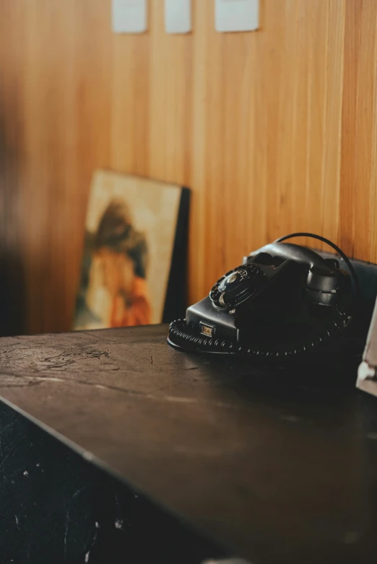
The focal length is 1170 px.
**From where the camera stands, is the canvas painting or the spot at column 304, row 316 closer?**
spot at column 304, row 316

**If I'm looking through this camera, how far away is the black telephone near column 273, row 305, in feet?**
5.1

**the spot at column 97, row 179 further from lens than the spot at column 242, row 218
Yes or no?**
Yes.

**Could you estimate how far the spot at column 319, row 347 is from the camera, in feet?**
4.9

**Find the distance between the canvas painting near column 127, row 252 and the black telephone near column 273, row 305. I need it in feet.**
2.7

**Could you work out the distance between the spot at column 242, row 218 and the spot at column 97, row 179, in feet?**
1.8

